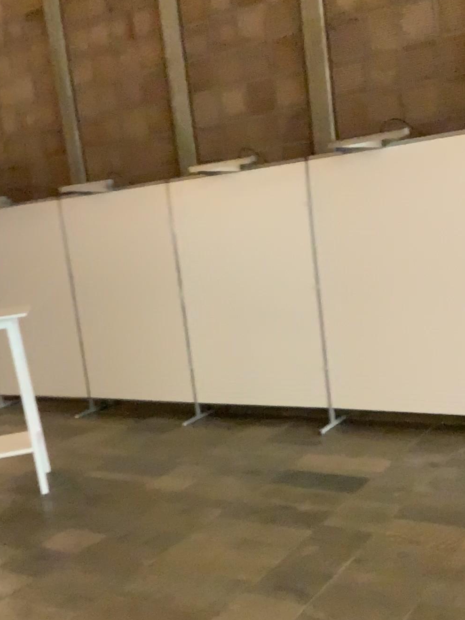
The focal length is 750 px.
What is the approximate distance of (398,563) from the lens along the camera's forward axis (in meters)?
3.31

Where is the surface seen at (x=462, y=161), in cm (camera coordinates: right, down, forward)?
(143, -92, 471)

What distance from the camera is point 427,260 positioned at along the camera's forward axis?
193 inches

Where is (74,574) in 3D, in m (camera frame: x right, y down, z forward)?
(-0.76, 1.27, 3.59)

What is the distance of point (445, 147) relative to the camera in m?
4.75

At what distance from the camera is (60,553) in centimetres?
385

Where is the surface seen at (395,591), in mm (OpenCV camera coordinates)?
(674, 1166, 3076)

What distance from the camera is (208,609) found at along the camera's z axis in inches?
123

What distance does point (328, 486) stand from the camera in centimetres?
434

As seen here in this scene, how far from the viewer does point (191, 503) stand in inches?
170

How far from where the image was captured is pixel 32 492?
4.78m

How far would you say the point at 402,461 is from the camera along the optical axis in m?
4.58
